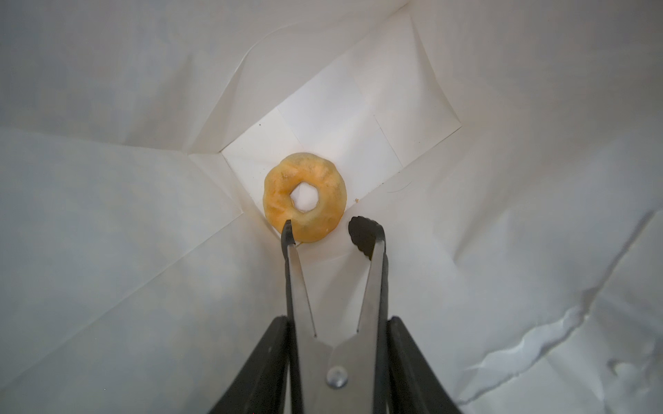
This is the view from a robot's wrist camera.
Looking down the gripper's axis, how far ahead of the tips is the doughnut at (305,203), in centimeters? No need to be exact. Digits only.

16

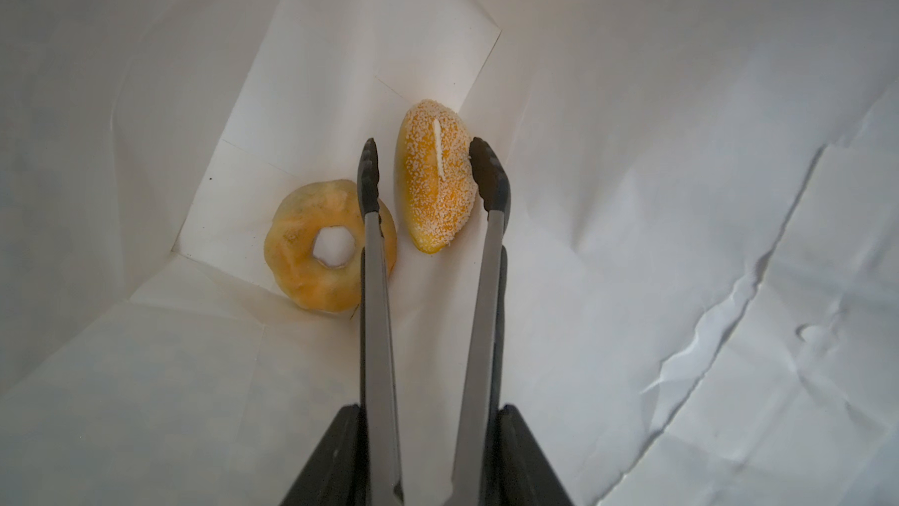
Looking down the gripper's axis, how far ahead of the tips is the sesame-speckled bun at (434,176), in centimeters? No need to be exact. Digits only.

12

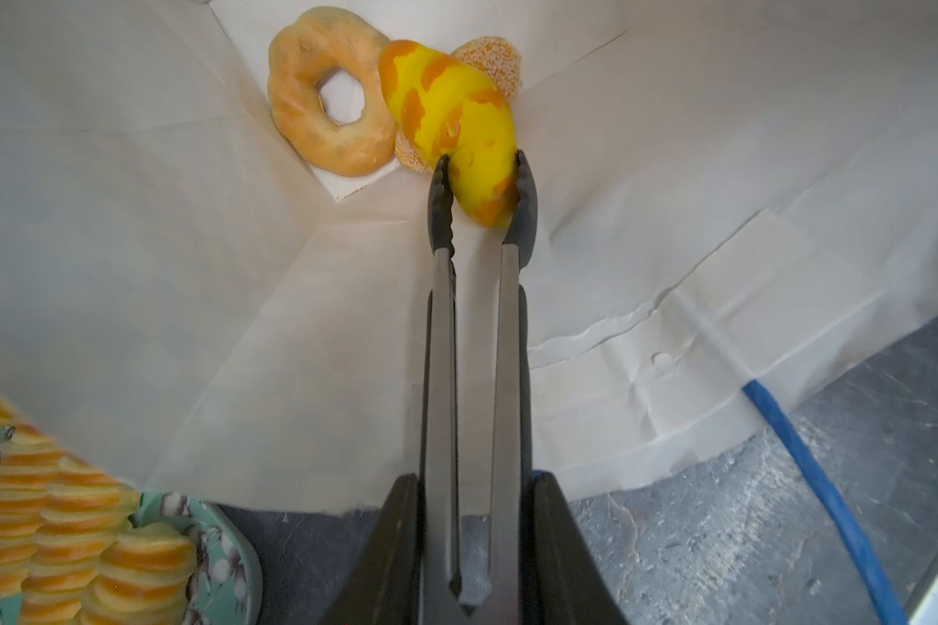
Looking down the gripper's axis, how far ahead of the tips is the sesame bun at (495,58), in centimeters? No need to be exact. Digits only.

21

